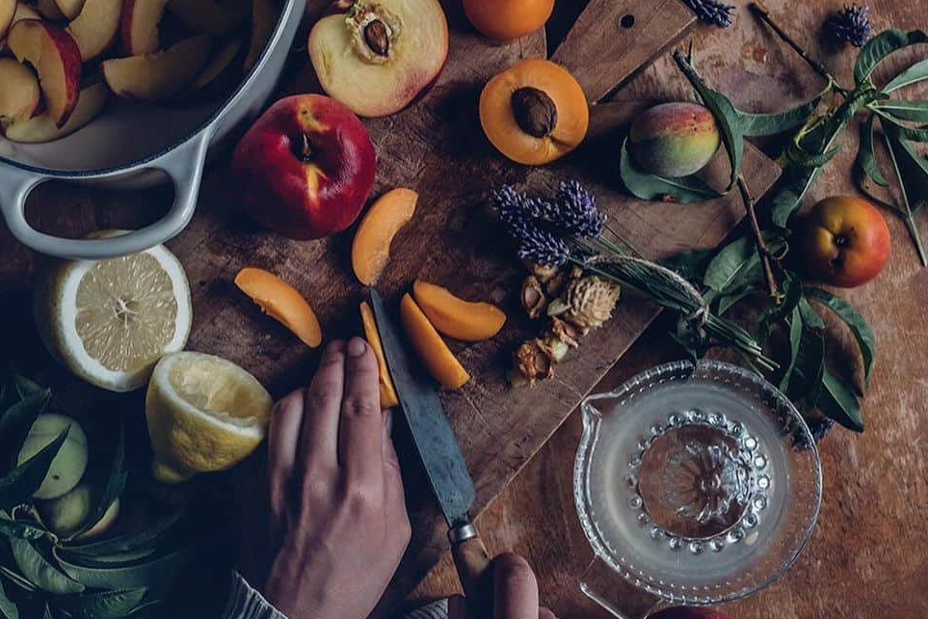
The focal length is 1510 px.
real length of the apricot slice seen at 379,357 (centimeters): 6
d(the knife seen at 439,467, the peach slice seen at 381,43) (centimeters): 22
